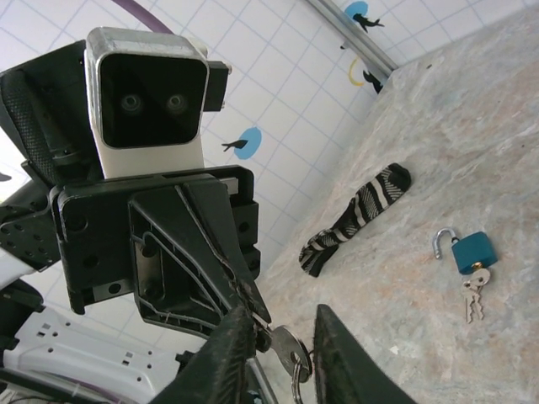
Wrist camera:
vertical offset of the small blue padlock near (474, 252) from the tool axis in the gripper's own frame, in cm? 12.0 centimeters down
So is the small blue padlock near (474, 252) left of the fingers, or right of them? right
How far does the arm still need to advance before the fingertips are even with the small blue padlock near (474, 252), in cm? about 21.0 centimeters
